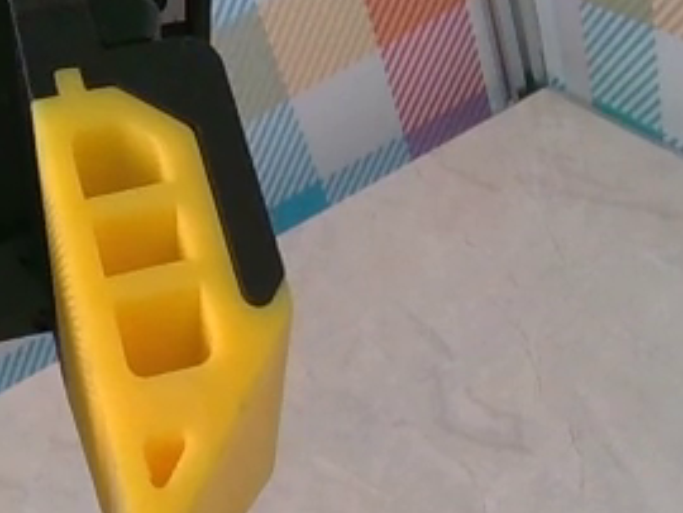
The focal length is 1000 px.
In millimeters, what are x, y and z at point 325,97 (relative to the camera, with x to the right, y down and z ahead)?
(-17, -136, 889)

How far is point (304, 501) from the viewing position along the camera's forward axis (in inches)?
24.18

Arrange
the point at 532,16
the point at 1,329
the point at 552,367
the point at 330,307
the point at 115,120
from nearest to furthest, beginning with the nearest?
1. the point at 115,120
2. the point at 1,329
3. the point at 552,367
4. the point at 330,307
5. the point at 532,16

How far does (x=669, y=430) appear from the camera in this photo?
1.925ft

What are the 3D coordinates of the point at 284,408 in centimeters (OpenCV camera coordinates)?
(-4.0, 10.5, 68.4)

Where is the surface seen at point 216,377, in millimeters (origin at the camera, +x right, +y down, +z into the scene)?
(-14, 14, 110)

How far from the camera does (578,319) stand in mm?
676

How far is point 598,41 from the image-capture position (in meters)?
0.84

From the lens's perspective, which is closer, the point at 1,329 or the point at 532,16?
the point at 1,329

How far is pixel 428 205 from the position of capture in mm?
821

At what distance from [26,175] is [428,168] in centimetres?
72.1

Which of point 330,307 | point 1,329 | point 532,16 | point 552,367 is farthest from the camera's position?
point 532,16

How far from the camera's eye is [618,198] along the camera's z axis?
762 millimetres

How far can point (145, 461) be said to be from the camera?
4.12 inches

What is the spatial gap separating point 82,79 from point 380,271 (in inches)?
25.57

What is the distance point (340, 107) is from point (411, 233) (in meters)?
0.16

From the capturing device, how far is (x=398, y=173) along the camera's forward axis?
87.0 cm

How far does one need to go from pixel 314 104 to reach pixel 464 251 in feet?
0.69

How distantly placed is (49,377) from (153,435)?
720 mm

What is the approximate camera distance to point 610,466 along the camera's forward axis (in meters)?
0.58
